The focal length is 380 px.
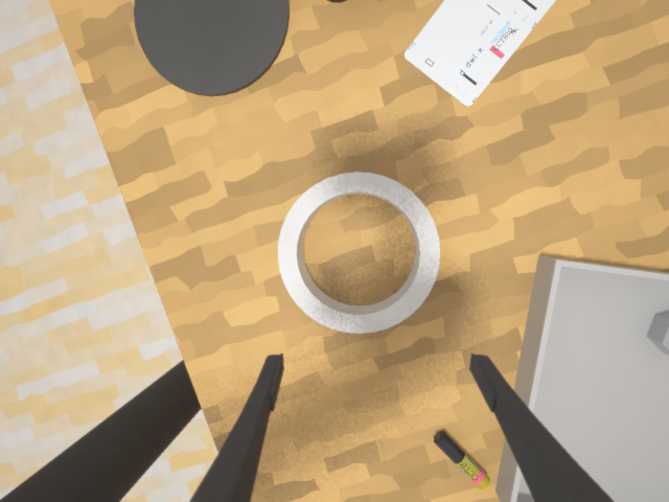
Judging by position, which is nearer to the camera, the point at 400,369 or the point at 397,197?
the point at 397,197

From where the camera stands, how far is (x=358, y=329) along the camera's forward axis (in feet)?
0.79

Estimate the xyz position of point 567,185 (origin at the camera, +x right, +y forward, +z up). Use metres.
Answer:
(0.147, 0.243, 0.041)

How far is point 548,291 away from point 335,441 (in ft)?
0.58

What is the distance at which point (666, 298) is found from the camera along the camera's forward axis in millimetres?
240

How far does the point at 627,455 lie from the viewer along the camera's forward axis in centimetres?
25.2

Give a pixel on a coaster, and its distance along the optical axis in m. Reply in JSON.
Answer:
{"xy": [211, 41], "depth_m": 0.252}

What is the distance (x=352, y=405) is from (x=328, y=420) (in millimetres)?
21

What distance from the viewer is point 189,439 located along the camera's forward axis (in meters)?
1.32

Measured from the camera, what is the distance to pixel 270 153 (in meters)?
0.26

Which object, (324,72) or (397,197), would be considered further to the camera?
(324,72)

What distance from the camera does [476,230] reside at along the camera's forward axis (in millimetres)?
251

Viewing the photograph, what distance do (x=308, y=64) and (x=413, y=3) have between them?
75 millimetres

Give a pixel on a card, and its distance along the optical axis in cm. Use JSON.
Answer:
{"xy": [473, 42], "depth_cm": 23.9}

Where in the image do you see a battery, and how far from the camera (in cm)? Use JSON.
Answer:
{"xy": [461, 460], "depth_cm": 25.5}

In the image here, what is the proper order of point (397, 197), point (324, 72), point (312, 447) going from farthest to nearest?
point (312, 447) > point (324, 72) > point (397, 197)

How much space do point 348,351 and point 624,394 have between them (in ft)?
0.59

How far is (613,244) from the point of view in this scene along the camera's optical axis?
0.24m

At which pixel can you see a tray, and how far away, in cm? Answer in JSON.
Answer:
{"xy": [597, 377], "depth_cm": 24.9}

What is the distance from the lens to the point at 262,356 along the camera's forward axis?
0.27 metres

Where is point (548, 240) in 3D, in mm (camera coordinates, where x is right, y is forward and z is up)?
(138, 247, 7)
